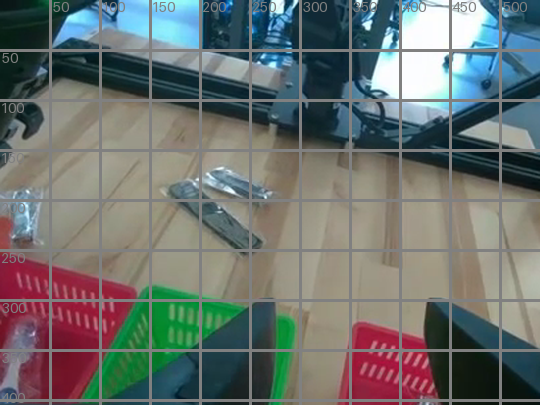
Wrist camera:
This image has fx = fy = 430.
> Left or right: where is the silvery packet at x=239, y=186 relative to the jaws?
left
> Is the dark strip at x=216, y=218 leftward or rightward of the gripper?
left
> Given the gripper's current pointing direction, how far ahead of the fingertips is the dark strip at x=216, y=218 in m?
0.335
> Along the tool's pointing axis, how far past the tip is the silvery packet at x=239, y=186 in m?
0.386
